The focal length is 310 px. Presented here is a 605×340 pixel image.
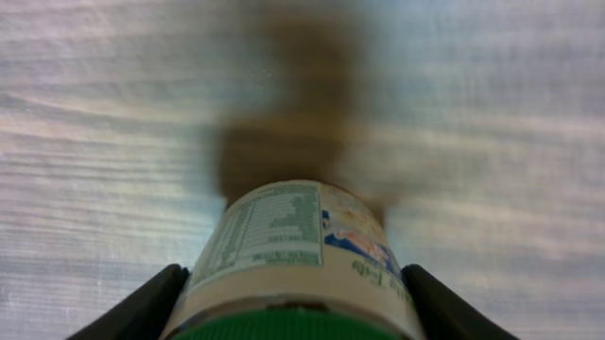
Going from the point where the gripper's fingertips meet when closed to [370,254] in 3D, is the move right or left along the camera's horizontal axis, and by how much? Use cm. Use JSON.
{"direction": "right", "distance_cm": 1.9}

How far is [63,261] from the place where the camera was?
0.443ft

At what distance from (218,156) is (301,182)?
3.1cm

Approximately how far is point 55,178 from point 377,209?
0.410ft

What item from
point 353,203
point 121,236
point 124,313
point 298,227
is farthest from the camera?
point 121,236

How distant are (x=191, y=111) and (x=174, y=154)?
18 millimetres

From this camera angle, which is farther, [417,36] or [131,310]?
[417,36]

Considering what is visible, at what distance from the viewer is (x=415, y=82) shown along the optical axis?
0.097m

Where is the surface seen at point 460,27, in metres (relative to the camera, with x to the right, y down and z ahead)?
(0.048, -0.042, 0.090)

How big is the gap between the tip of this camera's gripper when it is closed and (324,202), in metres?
0.026

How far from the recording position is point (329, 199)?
0.330ft

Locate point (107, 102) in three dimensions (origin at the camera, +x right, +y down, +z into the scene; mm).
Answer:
(-66, -23, 105)

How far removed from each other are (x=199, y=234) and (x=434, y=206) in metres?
0.093

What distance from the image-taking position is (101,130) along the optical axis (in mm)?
109

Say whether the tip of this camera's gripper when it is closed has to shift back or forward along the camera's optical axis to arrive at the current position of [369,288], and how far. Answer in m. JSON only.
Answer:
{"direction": "back", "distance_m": 0.025}

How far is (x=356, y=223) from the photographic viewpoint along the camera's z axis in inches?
3.65

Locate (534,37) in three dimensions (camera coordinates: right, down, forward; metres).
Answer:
(0.070, -0.039, 0.090)

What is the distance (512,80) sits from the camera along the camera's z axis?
0.095 meters

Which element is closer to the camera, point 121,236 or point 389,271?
point 389,271

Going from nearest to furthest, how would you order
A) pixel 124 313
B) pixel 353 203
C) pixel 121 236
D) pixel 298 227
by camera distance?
pixel 124 313 < pixel 298 227 < pixel 353 203 < pixel 121 236

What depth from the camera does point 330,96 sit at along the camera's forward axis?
0.100 meters

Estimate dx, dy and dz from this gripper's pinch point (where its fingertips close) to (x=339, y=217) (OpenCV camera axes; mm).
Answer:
(12, -20, -4)

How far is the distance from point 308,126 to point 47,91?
90 millimetres

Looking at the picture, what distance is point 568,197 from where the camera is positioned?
0.110 metres

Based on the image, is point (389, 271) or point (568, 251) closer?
point (389, 271)

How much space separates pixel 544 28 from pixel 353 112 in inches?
2.36

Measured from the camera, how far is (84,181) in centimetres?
11.8
